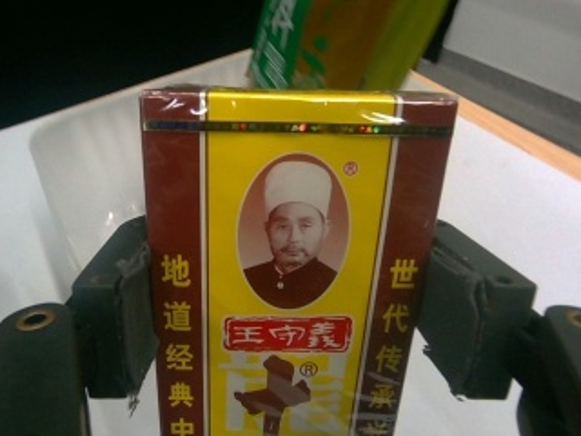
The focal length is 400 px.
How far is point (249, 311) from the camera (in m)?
0.09
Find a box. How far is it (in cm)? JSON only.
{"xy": [293, 175], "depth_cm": 7.7}
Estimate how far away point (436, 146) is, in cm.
7.5
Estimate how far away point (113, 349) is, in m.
0.07
